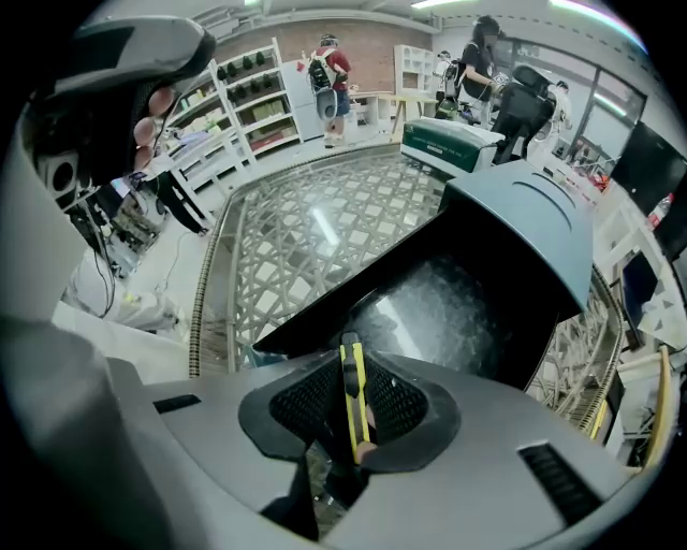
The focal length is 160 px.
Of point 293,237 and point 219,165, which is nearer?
point 293,237

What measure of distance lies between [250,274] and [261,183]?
0.786 feet

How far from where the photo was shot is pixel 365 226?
20.9 centimetres

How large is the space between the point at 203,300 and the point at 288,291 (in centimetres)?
11.6

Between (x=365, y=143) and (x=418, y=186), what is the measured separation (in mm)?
2548

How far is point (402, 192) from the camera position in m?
0.24

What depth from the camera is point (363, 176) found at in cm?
27.4

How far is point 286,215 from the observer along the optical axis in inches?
9.58

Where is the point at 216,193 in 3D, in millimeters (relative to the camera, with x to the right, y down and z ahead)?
(-1821, -1063, 1694)

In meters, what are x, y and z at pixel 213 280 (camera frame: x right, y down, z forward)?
(-0.191, 0.012, 0.185)

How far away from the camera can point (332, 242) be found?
0.20 meters

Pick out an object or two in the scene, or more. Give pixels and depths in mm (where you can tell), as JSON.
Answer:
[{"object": "lid", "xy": [527, 231]}, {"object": "carton", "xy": [451, 143], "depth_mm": 189}, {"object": "slim yellow-and-black utility knife", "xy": [353, 399]}]

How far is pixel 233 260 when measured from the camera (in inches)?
8.43

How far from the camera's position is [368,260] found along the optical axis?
18.2 cm

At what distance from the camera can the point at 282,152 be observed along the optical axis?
231.2 centimetres

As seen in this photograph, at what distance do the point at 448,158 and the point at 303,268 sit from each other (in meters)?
0.28

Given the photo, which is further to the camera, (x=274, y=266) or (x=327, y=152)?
(x=327, y=152)
